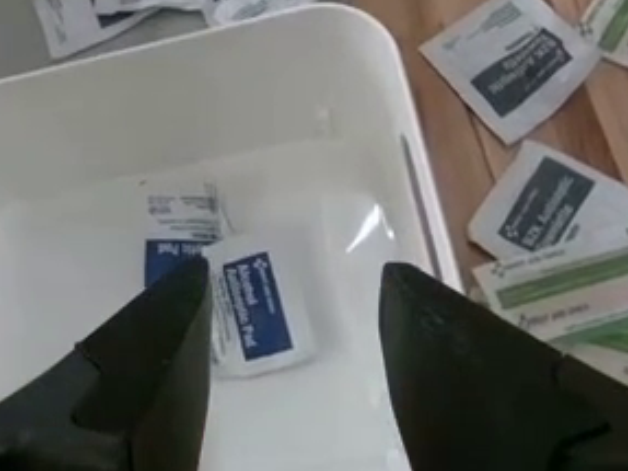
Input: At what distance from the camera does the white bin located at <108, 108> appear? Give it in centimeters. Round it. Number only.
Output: 24
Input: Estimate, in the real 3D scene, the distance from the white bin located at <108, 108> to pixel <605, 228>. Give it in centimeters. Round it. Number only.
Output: 18
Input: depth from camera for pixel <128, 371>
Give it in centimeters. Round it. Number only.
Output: 7
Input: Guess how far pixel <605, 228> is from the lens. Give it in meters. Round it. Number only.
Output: 0.26
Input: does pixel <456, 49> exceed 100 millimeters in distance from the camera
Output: yes
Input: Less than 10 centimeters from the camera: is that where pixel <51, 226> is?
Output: no
